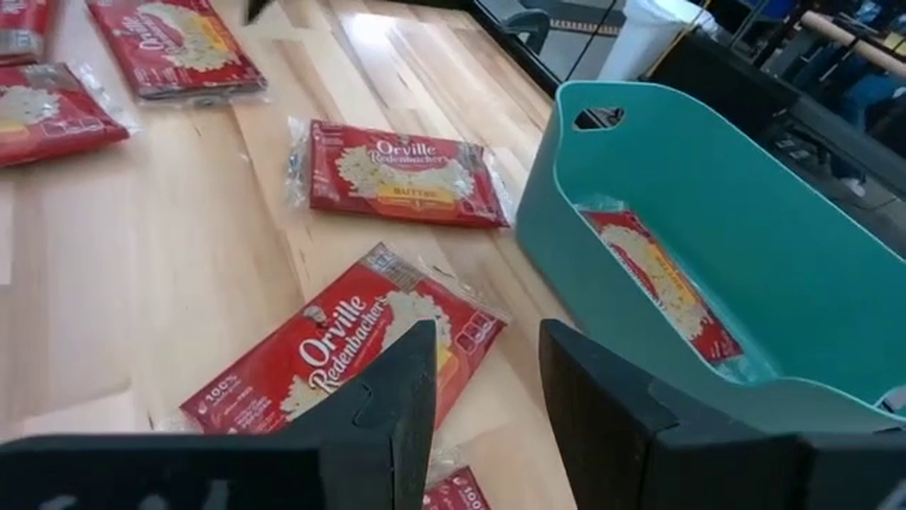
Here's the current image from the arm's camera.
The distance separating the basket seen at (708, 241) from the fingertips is 14.3 inches.
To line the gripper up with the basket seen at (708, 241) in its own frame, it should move 8.5 inches to the right and 2.8 inches down.
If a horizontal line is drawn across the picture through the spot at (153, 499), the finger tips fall above it.
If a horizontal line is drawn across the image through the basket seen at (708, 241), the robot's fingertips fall below it.
